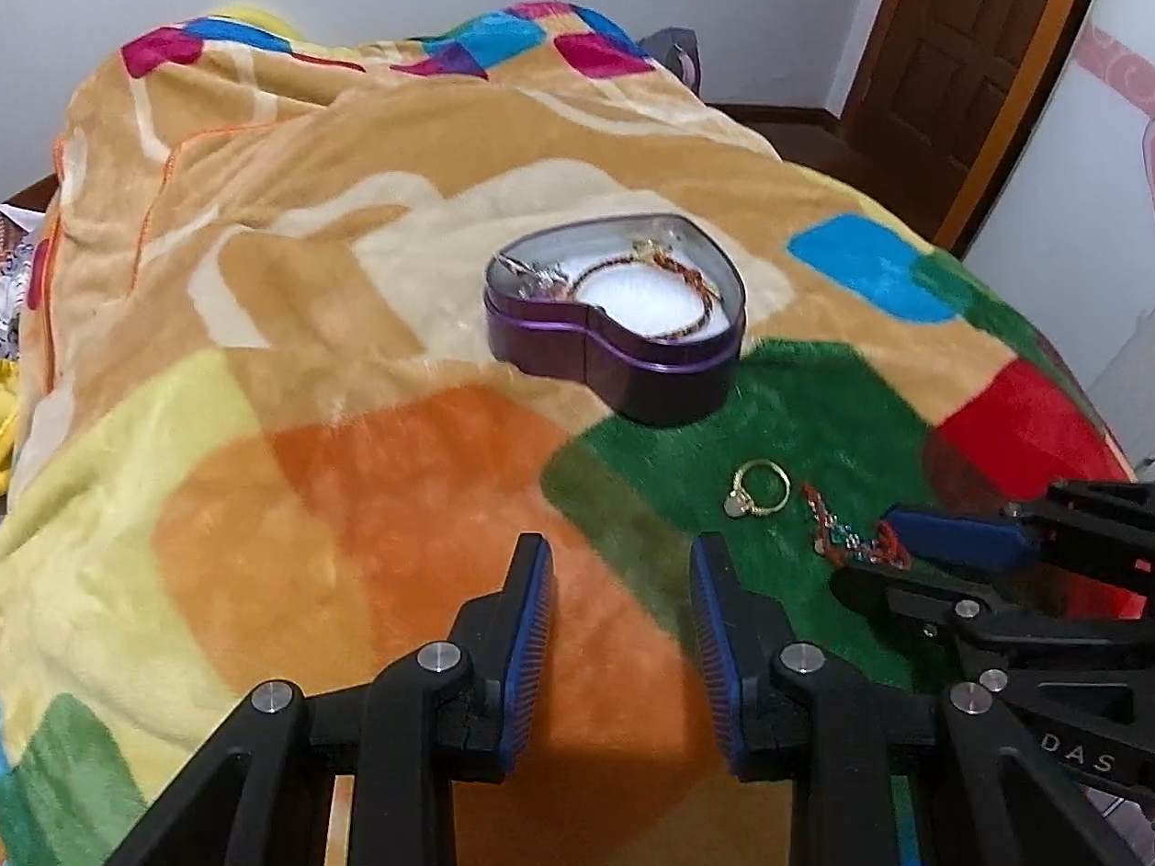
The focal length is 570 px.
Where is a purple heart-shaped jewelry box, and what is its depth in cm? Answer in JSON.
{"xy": [656, 382], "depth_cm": 19.1}
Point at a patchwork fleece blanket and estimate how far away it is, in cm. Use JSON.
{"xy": [278, 452], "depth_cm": 14.6}
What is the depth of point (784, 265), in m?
0.286
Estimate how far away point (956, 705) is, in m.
0.063
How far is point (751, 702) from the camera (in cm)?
7.3
